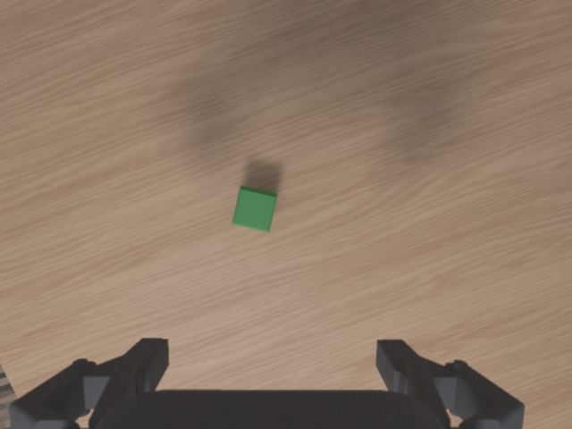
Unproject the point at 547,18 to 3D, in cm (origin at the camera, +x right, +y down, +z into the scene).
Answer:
(16.5, -12.4, 22.0)

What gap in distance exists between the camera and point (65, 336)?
234 mm

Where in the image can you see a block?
(255, 208)

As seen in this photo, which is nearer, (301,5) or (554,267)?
(301,5)

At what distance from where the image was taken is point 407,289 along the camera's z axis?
23.8 cm

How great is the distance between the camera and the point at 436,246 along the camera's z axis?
0.770 feet

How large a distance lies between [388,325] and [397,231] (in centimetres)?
6.6

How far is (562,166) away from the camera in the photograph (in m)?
0.23

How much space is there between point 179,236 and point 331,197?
4.05 inches

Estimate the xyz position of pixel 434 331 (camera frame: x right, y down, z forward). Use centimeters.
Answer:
(10.3, 8.1, 24.2)

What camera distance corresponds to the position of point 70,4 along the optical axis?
210 millimetres

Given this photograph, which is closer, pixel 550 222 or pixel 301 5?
pixel 301 5

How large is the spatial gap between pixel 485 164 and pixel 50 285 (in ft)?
0.98

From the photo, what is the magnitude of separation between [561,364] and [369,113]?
0.734 feet

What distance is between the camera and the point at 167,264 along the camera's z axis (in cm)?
23.0

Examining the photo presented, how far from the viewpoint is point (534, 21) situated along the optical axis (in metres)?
0.22

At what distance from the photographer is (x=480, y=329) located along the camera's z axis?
0.796ft
